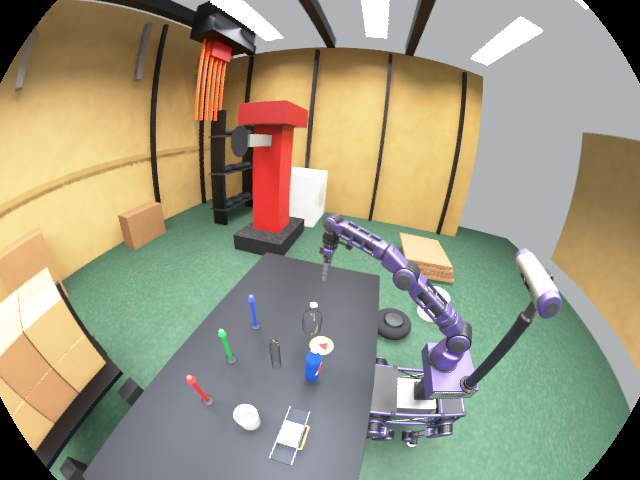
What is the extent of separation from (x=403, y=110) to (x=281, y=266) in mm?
4221

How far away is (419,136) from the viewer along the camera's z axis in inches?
152.50

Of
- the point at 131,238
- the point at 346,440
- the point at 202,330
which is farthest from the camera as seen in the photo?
the point at 131,238

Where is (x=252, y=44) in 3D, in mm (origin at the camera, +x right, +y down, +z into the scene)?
(-1246, -3608, 2652)

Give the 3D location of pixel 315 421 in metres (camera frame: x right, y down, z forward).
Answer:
(-0.016, 0.637, 0.564)

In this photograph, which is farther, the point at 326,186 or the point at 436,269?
the point at 326,186

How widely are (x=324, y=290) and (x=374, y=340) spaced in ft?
1.44

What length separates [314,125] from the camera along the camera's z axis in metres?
4.32

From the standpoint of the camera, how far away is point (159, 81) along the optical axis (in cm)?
260.9

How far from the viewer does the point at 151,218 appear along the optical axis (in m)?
3.02

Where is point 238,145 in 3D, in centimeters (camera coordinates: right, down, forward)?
(-86.9, -100.7, 202.5)

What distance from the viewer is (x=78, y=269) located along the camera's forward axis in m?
1.91

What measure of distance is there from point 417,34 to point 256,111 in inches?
121.31

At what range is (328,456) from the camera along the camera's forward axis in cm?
44.1

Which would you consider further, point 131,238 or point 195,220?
point 195,220

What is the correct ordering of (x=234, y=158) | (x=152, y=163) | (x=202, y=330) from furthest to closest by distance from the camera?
(x=234, y=158), (x=152, y=163), (x=202, y=330)

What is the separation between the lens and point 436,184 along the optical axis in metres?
4.19

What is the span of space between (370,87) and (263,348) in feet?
15.95

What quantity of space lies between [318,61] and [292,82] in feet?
2.56

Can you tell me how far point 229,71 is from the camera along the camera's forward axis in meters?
4.07

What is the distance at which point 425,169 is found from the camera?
13.558 ft

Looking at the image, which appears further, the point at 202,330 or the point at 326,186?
the point at 326,186

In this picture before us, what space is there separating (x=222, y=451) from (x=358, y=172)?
4832 millimetres
